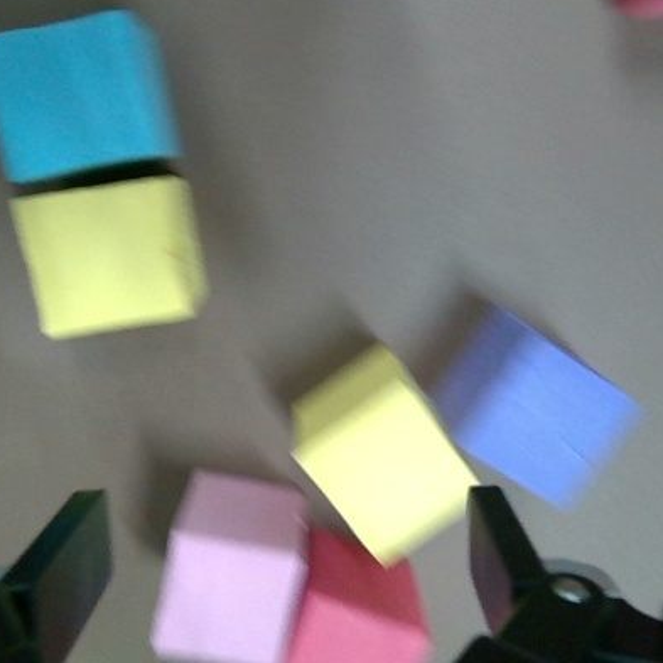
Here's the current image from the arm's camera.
**Viewed in portrait after an anticlockwise quarter-turn, does the sky blue block at pixel (x=76, y=88) lie toward the bottom or top?**
bottom

**If the yellow block at pixel (x=375, y=451) and the sky blue block at pixel (x=76, y=88) traded places, would the yellow block at pixel (x=375, y=451) end up to the right or left of the sky blue block at pixel (x=76, y=88)?**
left

**If a waterline drawn on the image rose steadily from its bottom edge, which of the yellow block at pixel (x=375, y=451) or the sky blue block at pixel (x=76, y=88) would it reach last?**
the sky blue block

